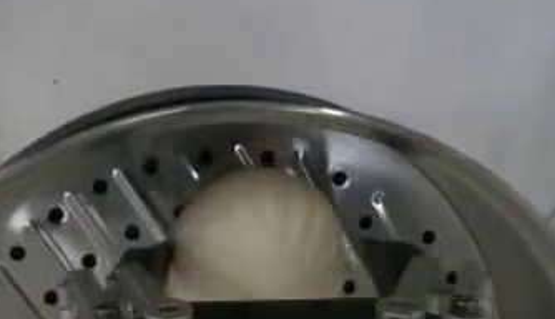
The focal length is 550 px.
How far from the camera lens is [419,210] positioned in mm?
267

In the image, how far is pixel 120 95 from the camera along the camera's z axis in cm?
37.0

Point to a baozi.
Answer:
[253,235]

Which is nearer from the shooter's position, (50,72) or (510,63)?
(50,72)

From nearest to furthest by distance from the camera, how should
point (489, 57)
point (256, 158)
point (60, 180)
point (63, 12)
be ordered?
point (60, 180) → point (256, 158) → point (63, 12) → point (489, 57)

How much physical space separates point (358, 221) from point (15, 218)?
0.156m

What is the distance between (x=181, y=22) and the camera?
368 millimetres

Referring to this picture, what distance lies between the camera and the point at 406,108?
0.406 m

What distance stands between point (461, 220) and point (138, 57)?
23.1 centimetres

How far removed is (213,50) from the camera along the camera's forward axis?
375 mm

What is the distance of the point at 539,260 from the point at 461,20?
248 mm

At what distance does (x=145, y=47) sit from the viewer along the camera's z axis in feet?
1.203

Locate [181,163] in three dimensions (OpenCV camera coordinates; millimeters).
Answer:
(-42, 2, 239)

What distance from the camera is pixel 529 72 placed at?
41.8cm

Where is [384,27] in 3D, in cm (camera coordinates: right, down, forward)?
(7.7, -9.5, 39.3)

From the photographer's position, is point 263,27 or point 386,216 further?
point 263,27

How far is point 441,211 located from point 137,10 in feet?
0.766

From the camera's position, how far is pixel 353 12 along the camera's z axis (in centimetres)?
38.7
